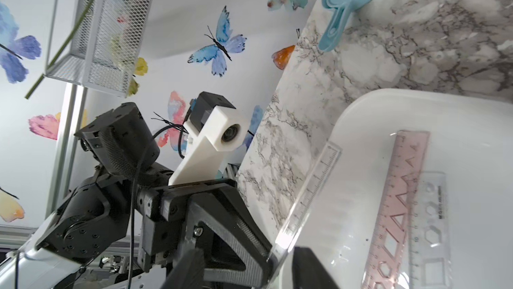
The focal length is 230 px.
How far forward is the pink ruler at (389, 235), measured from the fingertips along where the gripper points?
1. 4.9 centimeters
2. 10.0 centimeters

2.

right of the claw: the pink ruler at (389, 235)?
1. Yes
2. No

1.

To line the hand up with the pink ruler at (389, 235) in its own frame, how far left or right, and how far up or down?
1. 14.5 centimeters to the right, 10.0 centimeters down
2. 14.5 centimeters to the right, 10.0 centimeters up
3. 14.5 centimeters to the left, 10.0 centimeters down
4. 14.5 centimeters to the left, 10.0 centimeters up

1.

